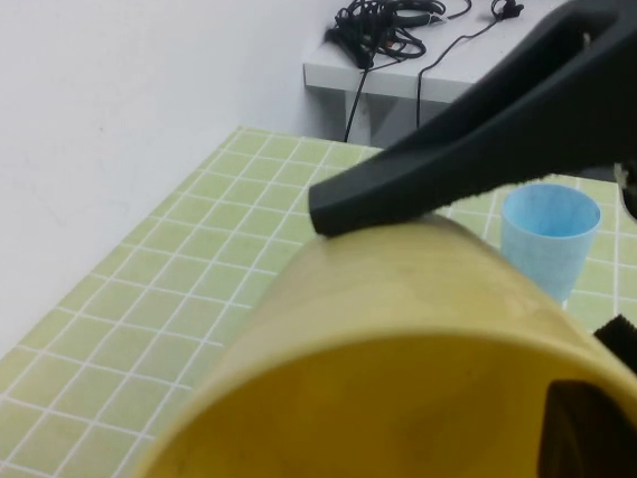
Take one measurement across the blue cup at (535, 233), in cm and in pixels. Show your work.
Actual span ~ 7.4 cm
Opposite edges: (503, 220), (587, 254)
Apparent span = sqrt((587 - 503)**2 + (254 - 220)**2) = 91 px
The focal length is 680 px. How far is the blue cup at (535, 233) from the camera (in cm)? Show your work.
Depth = focal length * actual span / apparent span = 680 * 7.4 / 91 = 55.3 cm
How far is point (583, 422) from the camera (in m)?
0.098
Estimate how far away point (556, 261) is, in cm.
55.2
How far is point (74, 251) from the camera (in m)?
0.636
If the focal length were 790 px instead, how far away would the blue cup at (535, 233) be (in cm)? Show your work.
Depth = focal length * actual span / apparent span = 790 * 7.4 / 91 = 64.2 cm
